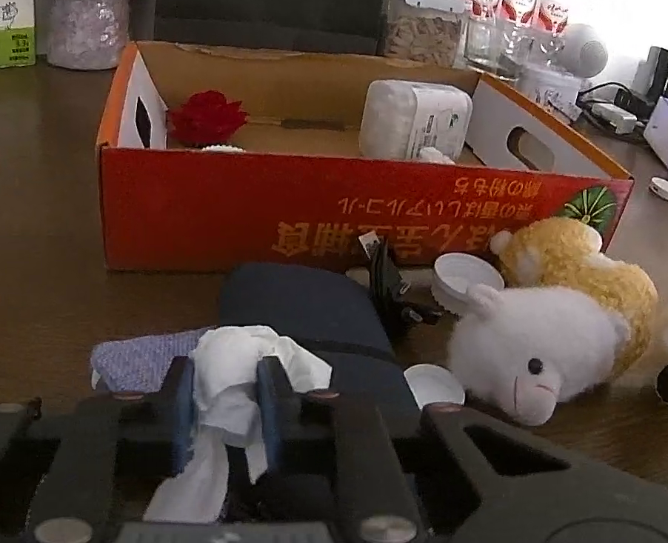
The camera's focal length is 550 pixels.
How far from the camera would you say the surface at (662, 100) is in cm? No need to be exact. Return JSON.

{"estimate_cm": 64}

Which object has the greater depth, the red cardboard box at pixel (350, 212) or the crumpled white tissue at pixel (232, 375)? Return JSON.

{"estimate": "red cardboard box"}

quick q: the lilac cloth at pixel (136, 361) under 30 centimeters from the cam? Return JSON.

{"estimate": true}

Work out whether the white container at pixel (412, 115) or the dark pouch at pixel (306, 324) is the more distant one. Return JSON.

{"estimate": "white container"}

Tell me the distance from the viewpoint to the surface at (237, 95). [cm] No need to be exact. Return JSON.

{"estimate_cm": 45}

closer to camera: the surface at (626, 390) or the surface at (638, 121)? Return JSON.

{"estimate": "surface at (626, 390)"}

Measure the white container at pixel (412, 115) to the surface at (461, 141), straight line. [cm] No need to be exact. Return JSON.

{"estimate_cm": 6}

